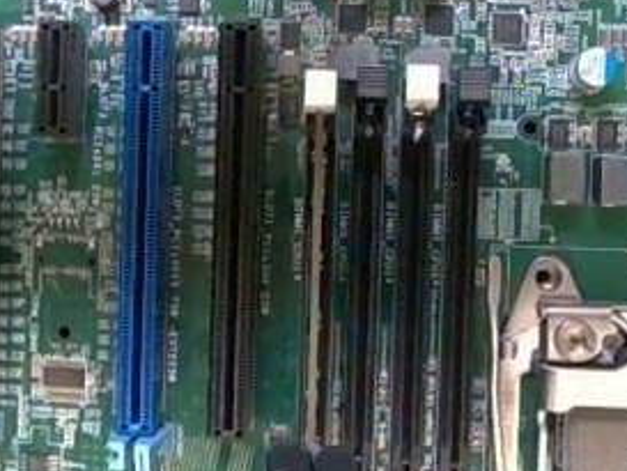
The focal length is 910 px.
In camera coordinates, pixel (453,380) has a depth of 19.8 centimetres.
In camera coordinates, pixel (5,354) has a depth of 20.5 centimetres.
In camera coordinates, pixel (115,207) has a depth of 20.3 centimetres.
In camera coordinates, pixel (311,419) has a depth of 20.0 centimetres.
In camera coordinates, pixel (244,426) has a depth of 19.6 centimetres.
